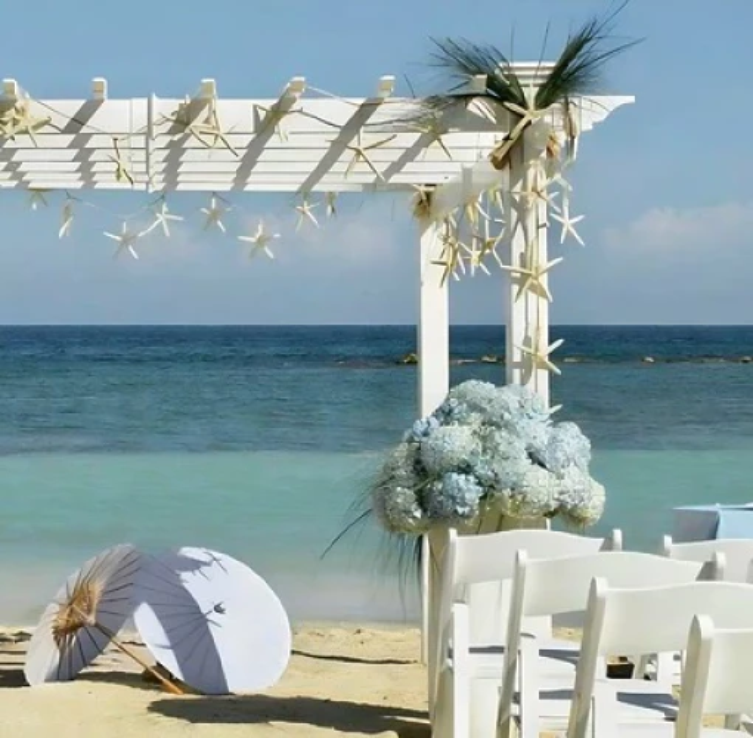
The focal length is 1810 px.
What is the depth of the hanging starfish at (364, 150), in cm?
714.5
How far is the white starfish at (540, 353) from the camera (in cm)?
638.5
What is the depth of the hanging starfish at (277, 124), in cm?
702.7
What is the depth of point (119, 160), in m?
7.055
